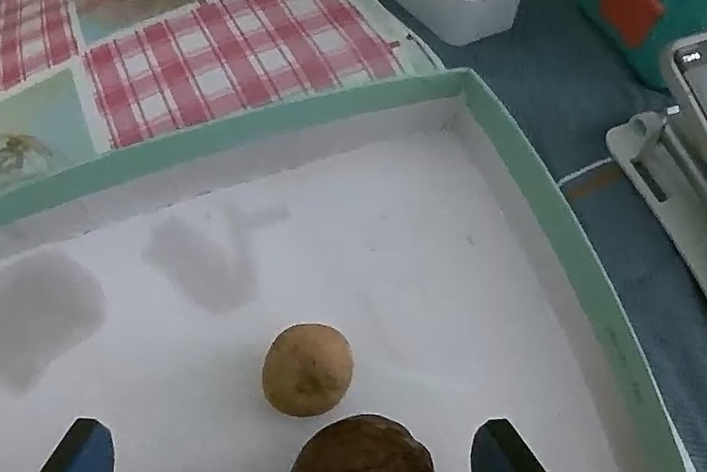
### When rendering a z-buffer whose values increase with distance from the camera, which has the larger value, the small round tan fruit at (306, 370) or the white power strip?
the white power strip

### To help a person at the camera spot the white power strip, should I tell them it's left or right of the small round tan fruit at (306, 370)?
right

### Rotate the picture so its left edge becomes the top. Is the small round tan fruit at (306, 370) now above or below the white power strip?
above

### With y pointing up, when moving the mouse from the white power strip to the small round tan fruit at (306, 370), is the vertical offset positive or negative?
negative

